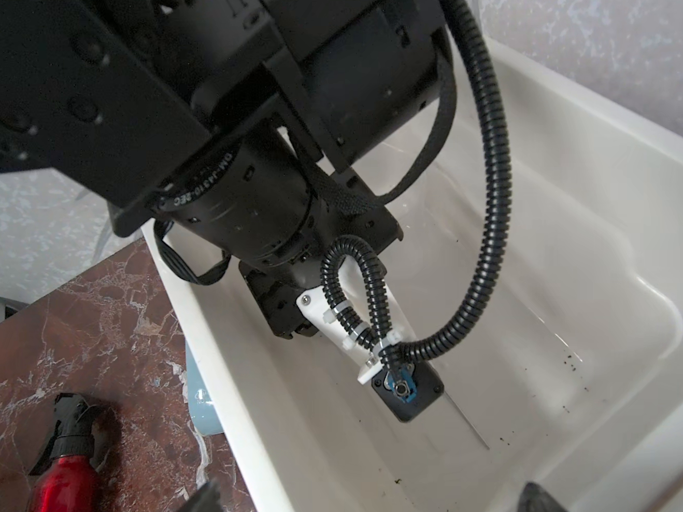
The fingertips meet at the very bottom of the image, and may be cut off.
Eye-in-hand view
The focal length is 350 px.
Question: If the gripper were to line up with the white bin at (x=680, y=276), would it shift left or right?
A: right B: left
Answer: A

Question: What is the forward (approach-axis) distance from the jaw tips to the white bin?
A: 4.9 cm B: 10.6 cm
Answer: B

